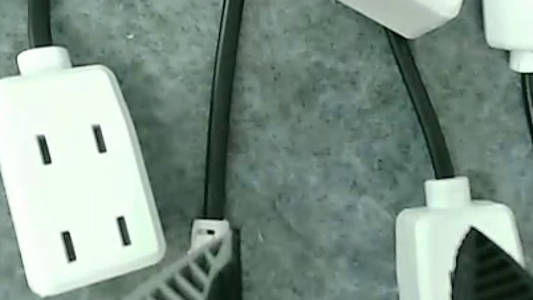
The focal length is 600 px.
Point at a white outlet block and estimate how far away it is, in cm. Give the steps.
Position in the image: (76, 175)
Opposite edges: (47, 65), (101, 280)
Apparent size = √((101 - 47)² + (280 - 65)²) = 222 px
Physical size ≈ 5.0 cm
Distance = focal length × physical size / apparent size = 600 × 5.0 / 222 = 13.5 cm
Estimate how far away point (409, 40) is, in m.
0.17
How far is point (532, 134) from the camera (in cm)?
17.9
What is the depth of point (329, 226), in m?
0.17
